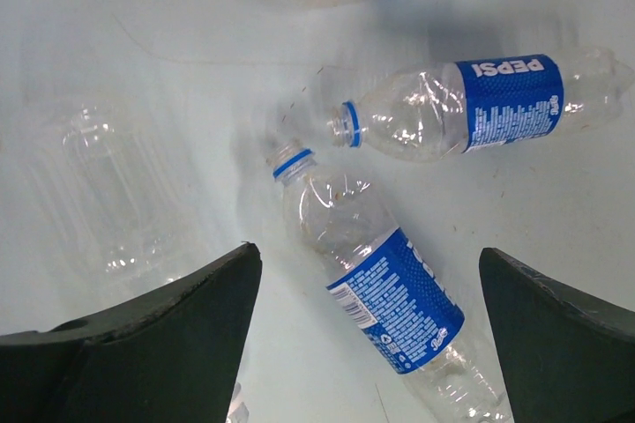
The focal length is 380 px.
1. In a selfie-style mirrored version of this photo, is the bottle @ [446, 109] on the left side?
Yes
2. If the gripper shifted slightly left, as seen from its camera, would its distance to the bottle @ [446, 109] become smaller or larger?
Larger
